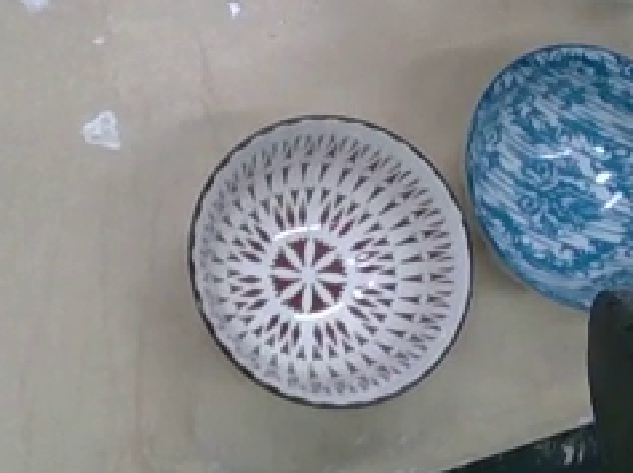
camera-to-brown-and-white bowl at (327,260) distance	0.45 meters
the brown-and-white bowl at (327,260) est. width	0.11 meters
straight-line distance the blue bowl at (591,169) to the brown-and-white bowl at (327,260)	0.14 meters
